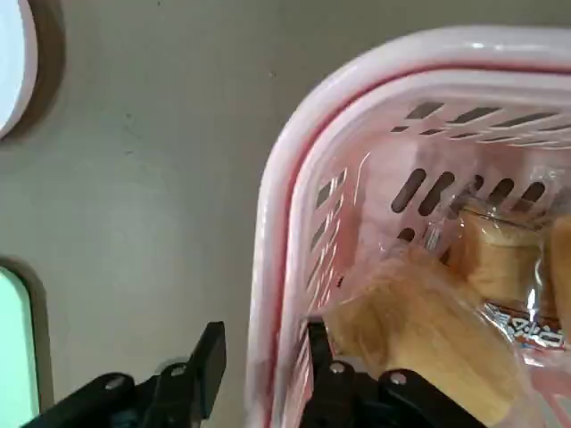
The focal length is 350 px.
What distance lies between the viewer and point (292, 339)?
124mm

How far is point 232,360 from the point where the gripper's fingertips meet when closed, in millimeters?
156

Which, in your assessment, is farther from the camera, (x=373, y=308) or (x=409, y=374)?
(x=373, y=308)

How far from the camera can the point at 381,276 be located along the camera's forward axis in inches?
7.00

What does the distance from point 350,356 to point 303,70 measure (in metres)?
0.178

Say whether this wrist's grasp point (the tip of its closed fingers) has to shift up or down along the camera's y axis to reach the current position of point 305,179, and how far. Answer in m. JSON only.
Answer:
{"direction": "up", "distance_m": 0.065}

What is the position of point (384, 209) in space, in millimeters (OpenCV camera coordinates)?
(68, -5, 240)

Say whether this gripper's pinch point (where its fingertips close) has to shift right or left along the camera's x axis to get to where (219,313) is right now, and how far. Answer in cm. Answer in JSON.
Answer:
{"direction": "left", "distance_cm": 4.7}

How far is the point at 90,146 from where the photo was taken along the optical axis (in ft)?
0.899

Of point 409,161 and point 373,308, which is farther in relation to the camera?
point 409,161

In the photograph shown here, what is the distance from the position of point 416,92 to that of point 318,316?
110 mm

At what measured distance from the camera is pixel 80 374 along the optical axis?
1.074 feet

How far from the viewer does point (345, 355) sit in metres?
0.158

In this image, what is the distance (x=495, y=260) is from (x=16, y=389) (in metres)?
0.436

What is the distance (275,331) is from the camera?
0.400 ft

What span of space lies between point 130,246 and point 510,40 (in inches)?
11.13

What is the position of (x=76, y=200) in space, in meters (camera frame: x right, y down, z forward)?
(-0.176, -0.013, 0.287)

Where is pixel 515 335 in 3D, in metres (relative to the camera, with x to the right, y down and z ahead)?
(0.127, 0.067, 0.191)

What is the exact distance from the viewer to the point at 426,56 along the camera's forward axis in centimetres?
8.7

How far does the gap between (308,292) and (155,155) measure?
19.0cm

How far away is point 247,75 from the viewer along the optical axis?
9.39 inches

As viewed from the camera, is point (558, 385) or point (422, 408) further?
point (558, 385)

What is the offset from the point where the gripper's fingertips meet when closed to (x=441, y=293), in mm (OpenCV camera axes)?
(88, -15, 20)

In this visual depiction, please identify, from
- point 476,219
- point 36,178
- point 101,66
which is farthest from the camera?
point 36,178

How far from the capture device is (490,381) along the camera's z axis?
0.144 meters

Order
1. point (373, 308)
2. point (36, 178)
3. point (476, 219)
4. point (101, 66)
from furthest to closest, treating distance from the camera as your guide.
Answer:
point (36, 178) > point (101, 66) > point (476, 219) > point (373, 308)

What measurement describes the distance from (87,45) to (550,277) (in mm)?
337
